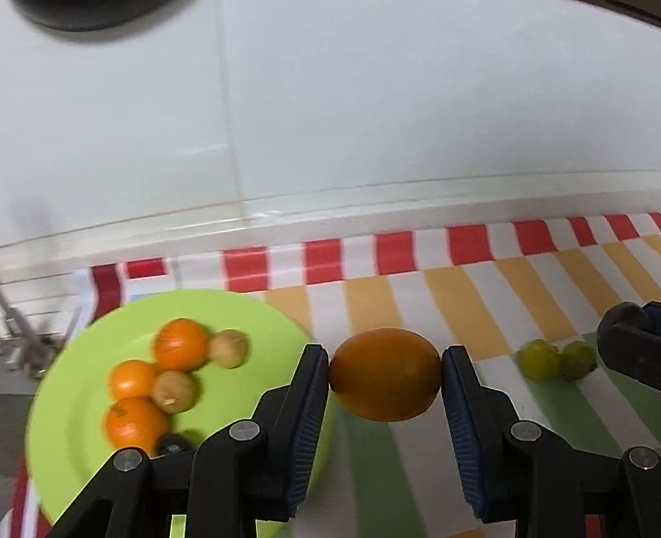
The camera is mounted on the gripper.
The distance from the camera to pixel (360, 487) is 203 millimetres.
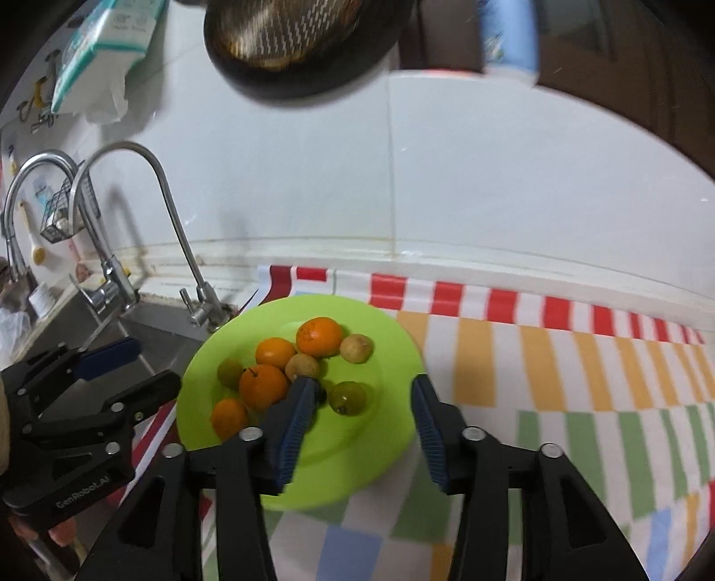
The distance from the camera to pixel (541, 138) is 187 millimetres.
